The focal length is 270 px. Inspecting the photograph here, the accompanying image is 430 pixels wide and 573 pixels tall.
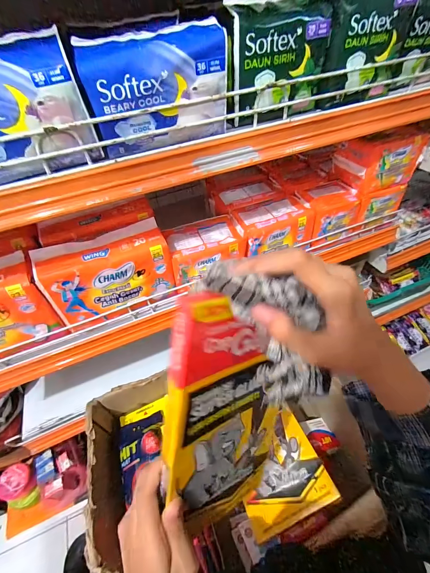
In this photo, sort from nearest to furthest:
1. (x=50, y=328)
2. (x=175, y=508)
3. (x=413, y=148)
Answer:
1. (x=175, y=508)
2. (x=50, y=328)
3. (x=413, y=148)

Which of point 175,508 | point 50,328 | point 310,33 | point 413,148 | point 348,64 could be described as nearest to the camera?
point 175,508

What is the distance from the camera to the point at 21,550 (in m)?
0.83

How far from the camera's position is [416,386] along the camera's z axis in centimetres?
21.9

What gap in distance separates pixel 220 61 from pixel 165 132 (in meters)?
0.08

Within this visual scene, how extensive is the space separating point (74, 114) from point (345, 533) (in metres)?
0.58

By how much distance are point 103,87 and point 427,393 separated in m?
0.38

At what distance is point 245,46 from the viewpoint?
11.04 inches

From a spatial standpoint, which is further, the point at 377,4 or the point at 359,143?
the point at 359,143

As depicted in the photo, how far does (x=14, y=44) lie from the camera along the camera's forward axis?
23.6 cm

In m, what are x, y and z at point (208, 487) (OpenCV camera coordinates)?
(-0.006, 0.201, 0.272)

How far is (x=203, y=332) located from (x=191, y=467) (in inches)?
5.32

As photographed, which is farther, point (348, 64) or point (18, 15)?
point (18, 15)

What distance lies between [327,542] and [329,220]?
476 mm

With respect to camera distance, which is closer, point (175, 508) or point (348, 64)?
point (175, 508)

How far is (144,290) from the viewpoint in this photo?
437 mm

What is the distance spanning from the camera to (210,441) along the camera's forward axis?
249mm

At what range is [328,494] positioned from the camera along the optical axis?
411 millimetres

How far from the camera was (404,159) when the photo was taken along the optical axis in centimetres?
47.2

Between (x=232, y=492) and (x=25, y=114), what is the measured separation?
43.0 centimetres

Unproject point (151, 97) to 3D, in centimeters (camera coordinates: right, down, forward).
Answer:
(-6.2, -18.3, 26.3)

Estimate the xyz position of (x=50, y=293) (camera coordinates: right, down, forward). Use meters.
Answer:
(-0.225, 0.009, 0.371)

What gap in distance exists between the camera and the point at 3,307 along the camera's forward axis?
0.36 meters
